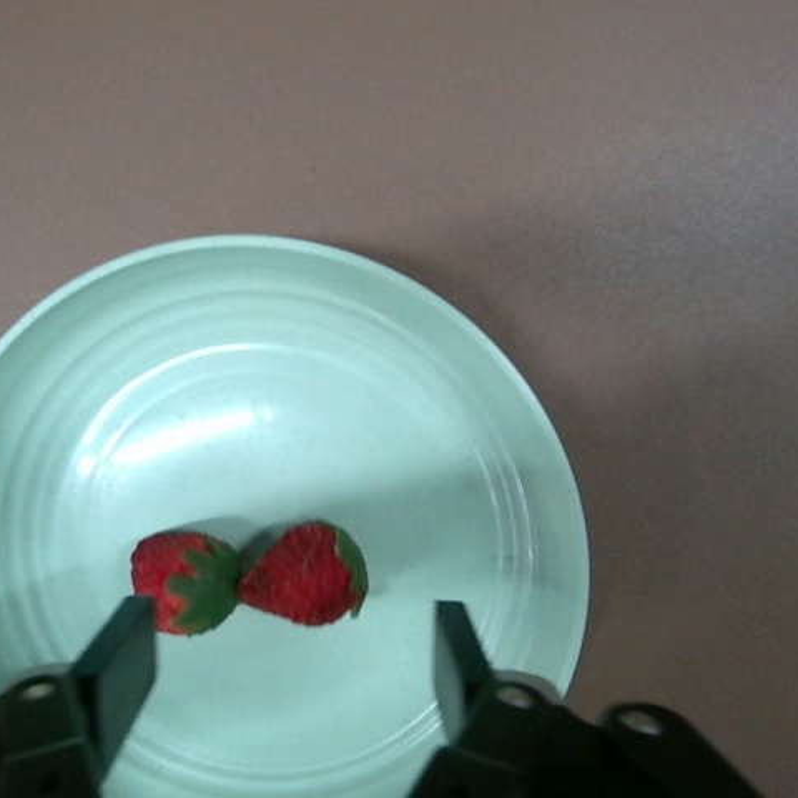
(1) For the fingers to point straight at the plate at (32,433), how much horizontal and vertical travel is needed?
Solution: Adjust 8.5cm left and 5.0cm up.
(2) What's the forward offset of the plate at (32,433) from the fingertips along the tool axis?
Solution: Looks like 4.3cm.
